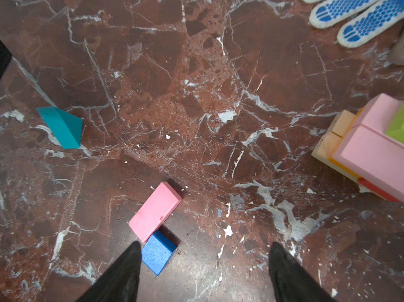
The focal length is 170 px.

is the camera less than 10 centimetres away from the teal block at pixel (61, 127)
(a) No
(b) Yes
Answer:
(a)
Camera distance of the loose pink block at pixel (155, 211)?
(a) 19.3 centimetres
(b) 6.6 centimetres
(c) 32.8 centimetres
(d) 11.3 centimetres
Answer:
(a)
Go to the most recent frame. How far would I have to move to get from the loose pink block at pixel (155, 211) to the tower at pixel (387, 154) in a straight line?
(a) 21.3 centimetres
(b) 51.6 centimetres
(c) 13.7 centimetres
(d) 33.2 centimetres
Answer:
(a)
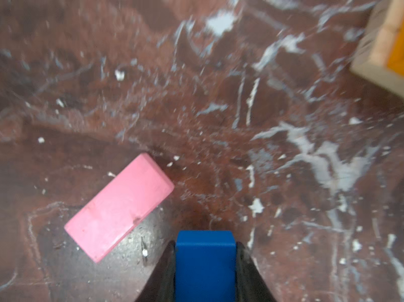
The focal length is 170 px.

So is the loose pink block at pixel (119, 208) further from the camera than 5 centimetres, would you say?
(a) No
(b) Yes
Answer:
(b)
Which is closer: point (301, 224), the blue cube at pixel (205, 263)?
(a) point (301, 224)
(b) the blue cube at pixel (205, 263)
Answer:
(b)
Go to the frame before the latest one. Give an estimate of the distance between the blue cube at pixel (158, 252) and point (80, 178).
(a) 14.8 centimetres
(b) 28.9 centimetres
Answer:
(a)
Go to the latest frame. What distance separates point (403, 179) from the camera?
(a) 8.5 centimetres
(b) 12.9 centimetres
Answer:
(b)
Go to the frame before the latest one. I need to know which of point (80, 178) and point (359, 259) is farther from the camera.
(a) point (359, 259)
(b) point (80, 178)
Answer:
(b)
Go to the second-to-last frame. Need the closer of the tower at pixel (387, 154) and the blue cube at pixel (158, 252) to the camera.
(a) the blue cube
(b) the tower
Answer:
(b)
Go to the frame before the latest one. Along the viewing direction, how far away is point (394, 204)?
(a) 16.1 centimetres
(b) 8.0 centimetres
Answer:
(a)
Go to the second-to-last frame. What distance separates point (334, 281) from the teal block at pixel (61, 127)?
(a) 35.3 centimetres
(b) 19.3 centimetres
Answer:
(a)
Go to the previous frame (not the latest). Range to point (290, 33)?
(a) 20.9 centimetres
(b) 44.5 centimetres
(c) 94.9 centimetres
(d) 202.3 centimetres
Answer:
(a)
